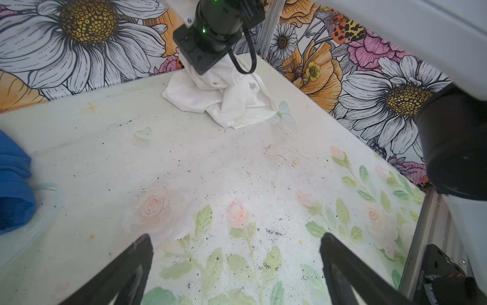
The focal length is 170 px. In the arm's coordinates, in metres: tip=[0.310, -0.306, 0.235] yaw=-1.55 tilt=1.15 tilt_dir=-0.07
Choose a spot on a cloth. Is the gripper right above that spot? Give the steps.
Cloth: at (229, 93)
Where the gripper would land: (207, 276)
Gap right in the image: about 0.016 m
Gap up in the image: about 0.363 m
Image right, in the arm's axes = (cos(yaw), sin(yaw)) = (cos(-1.55), sin(-1.55)) = (0.021, -1.000)
Image up, in the arm's axes = (-sin(yaw), cos(yaw)) = (1.000, 0.021)
Move = gap right * image right + gap up * image up = 0.016 * (0.021, -1.000) + 0.363 * (1.000, 0.021) = (0.363, -0.008) m
New position = tip + move = (0.310, -0.306) + (0.363, -0.008) = (0.673, -0.314) m
Distance to move = sqrt(0.363^2 + (-0.008)^2) = 0.363 m
Lined up (within 0.02 m)? 0.363 >= 0.02, so no
